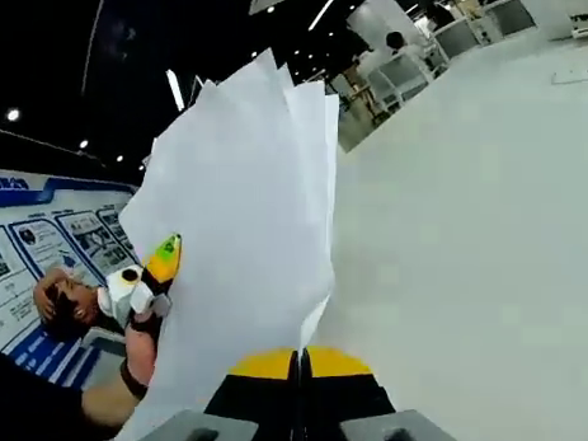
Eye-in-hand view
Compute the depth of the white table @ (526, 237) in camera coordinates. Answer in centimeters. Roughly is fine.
I'd estimate 11 centimeters.
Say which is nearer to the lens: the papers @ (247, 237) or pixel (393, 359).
Pixel (393, 359), by the look of it.
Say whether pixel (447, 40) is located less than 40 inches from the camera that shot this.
No
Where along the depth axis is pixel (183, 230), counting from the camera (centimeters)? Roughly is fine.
About 24 centimeters.
